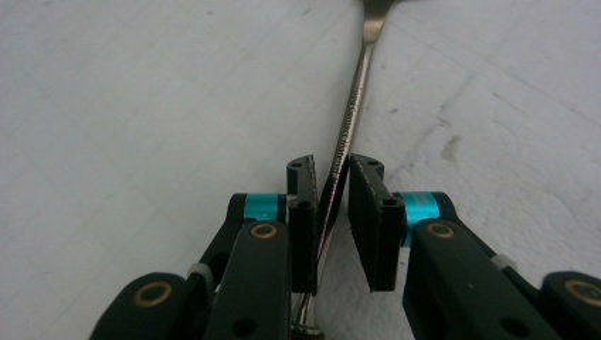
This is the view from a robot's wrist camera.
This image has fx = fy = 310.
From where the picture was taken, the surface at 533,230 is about 9.8 centimeters away.
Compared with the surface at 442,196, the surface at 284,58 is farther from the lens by 5.2 centimeters.
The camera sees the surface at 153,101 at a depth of 12.9 centimeters.
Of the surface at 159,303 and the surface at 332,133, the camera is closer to the surface at 159,303.
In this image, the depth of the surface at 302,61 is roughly 12.5 centimeters.
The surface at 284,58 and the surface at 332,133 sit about 3.9 centimeters from each other.
